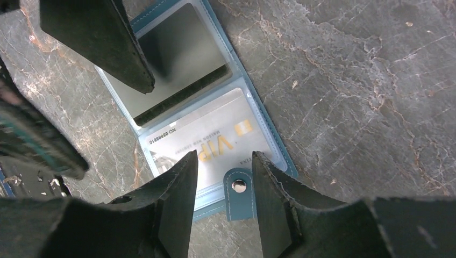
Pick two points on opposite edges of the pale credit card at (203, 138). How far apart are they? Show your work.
Real span ≈ 5.1 cm
Edges: (191, 112), (222, 177)
Apparent span = √((222 - 191)² + (177 - 112)²) = 72 px
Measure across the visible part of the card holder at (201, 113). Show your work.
Real span ≈ 13.5 cm
Edges: (141, 14), (226, 172)
Apparent span = √((226 - 141)² + (172 - 14)²) = 179 px
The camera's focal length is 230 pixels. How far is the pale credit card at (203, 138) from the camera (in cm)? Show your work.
Distance from the camera = focal length × real span / apparent span = 230 × 5.1 / 72 = 16.3 cm
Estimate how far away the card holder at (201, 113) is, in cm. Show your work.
Distance from the camera = focal length × real span / apparent span = 230 × 13.5 / 179 = 17.3 cm
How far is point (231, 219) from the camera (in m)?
0.165
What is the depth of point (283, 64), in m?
0.161
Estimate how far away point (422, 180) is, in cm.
14.8
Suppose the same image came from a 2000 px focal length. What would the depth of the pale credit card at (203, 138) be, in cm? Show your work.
Distance from the camera = focal length × real span / apparent span = 2000 × 5.1 / 72 = 141.7 cm
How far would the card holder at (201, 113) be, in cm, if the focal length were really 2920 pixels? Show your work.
Distance from the camera = focal length × real span / apparent span = 2920 × 13.5 / 179 = 220.2 cm
